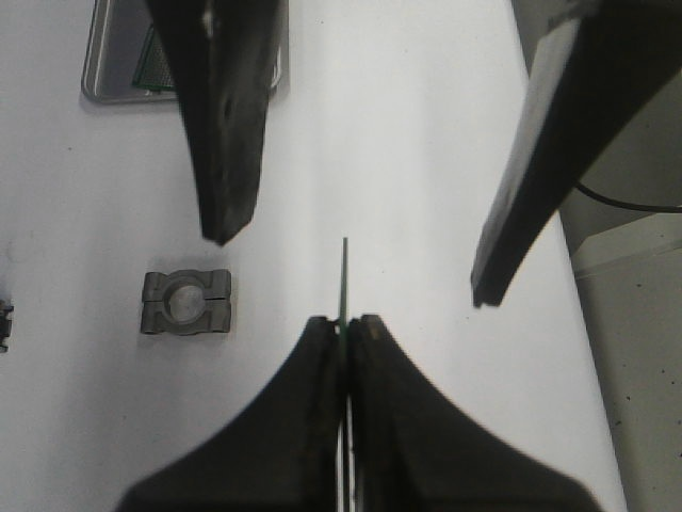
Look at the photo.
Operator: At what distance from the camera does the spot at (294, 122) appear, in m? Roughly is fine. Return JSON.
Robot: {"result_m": 0.38}
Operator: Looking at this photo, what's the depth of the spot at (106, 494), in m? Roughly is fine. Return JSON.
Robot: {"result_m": 0.29}
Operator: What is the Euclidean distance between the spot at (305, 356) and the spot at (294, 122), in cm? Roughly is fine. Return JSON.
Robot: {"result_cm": 30}
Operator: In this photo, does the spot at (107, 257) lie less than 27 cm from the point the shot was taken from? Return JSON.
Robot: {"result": false}
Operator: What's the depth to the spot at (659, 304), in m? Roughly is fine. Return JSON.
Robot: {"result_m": 0.65}
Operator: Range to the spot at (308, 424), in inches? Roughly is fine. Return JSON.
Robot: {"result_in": 3}
